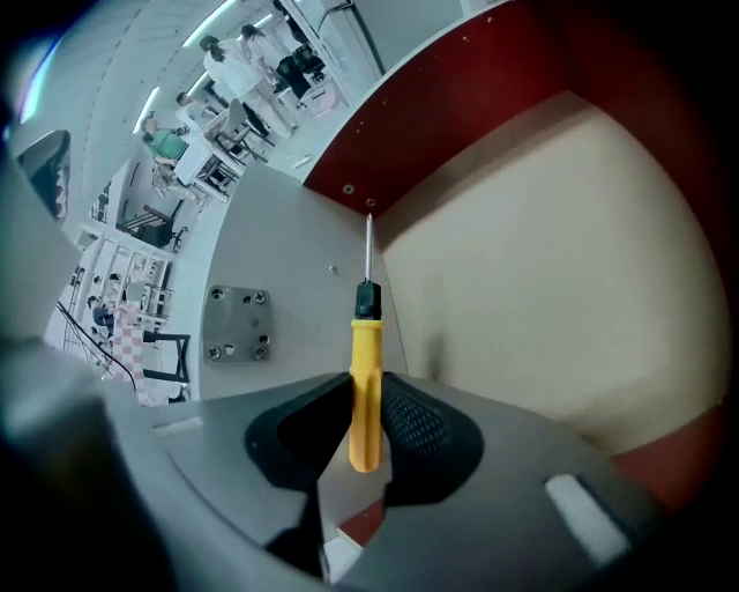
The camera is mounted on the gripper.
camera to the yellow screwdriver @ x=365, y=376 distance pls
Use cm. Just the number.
10.1
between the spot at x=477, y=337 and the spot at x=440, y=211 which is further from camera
spot at x=440, y=211
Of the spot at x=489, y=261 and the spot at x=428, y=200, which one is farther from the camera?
spot at x=428, y=200
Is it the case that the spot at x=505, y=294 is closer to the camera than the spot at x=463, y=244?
yes
